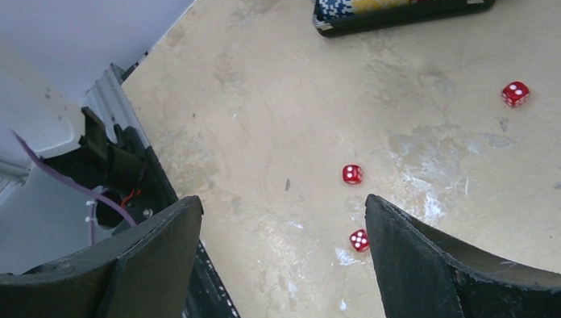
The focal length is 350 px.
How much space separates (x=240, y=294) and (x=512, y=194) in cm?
30.5

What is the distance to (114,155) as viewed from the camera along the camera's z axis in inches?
19.79

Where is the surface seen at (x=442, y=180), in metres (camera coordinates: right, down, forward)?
(0.161, 0.021, 0.345)

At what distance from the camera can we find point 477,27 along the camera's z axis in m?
0.380

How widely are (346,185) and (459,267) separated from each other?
0.322m

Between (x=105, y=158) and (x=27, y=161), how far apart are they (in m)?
0.421

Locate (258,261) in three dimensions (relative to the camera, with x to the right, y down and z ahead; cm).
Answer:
(-2.7, 12.2, 41.7)

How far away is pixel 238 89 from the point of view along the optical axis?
52.8cm

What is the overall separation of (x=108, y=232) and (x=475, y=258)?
1.911ft

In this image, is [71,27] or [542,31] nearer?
[542,31]

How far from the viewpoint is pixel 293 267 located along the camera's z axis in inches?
15.43

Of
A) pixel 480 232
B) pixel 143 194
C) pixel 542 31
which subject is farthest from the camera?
pixel 143 194

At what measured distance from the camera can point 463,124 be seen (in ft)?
1.159

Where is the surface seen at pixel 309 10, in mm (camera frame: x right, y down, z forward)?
(42, -216, 511)

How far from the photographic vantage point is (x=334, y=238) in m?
0.380

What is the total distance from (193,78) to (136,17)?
0.729ft

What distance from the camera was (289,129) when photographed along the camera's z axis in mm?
458

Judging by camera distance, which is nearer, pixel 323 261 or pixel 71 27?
pixel 323 261

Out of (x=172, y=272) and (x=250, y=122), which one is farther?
(x=250, y=122)

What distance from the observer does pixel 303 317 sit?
368mm

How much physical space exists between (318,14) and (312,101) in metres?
0.112

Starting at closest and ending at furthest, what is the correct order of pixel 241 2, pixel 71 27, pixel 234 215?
pixel 234 215
pixel 241 2
pixel 71 27

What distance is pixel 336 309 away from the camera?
0.354m
